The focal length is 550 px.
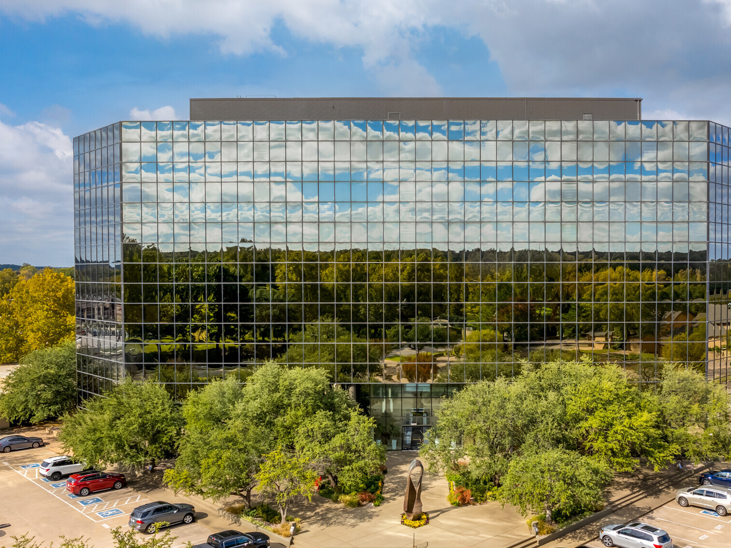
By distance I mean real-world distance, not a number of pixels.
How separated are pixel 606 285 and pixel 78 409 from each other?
43791 mm

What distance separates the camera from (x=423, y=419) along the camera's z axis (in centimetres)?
4247

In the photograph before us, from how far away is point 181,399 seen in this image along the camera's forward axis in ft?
142

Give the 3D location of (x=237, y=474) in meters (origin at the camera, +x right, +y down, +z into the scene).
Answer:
(-6.64, 10.54, 28.98)

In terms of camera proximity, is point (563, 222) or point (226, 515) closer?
point (226, 515)

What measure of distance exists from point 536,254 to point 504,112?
12.2 meters

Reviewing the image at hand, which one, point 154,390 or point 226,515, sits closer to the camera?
point 226,515

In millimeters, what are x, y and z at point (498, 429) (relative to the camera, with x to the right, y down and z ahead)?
(7295, 8545, 29159)

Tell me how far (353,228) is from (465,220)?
8.68 m

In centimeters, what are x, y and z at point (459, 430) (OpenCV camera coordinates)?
(555, 920, 3139)

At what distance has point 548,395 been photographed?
3030 centimetres

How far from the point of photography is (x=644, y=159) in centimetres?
4122

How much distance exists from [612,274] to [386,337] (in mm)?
18267

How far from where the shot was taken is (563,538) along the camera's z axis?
26764 mm

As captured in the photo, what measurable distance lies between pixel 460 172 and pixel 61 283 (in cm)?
5413

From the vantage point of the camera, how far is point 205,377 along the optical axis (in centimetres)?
4296

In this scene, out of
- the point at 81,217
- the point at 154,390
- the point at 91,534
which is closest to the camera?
the point at 91,534

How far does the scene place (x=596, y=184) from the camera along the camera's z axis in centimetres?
4136

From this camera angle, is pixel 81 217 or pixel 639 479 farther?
pixel 81 217

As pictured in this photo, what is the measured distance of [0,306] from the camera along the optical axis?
70952 millimetres

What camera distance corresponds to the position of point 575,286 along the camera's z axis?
41.1 m

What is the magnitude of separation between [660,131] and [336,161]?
25.2 metres

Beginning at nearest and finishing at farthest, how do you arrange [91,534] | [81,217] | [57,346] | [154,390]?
[91,534] < [154,390] < [81,217] < [57,346]
